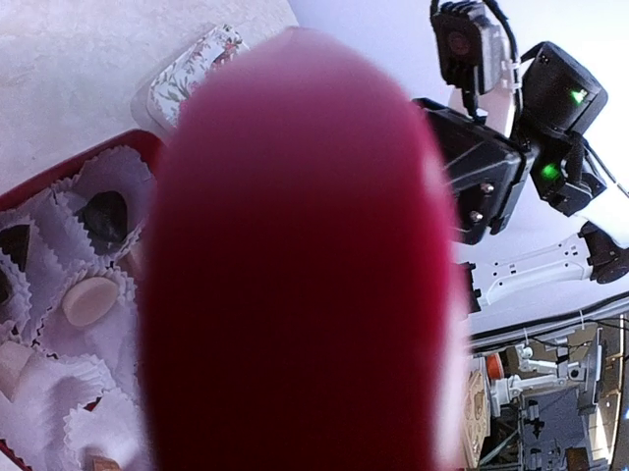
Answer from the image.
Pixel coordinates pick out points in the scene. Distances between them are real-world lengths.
Measured point to point, pixel (99, 418) and pixel (55, 351) are 49 millimetres apart.
From where the picture was taken, pixel (99, 418) is about 163 millimetres away.
The distance from pixel (540, 333) to pixel (541, 254) is 323 millimetres.
From the viewpoint of this photo, pixel (541, 254) is 478 millimetres away.
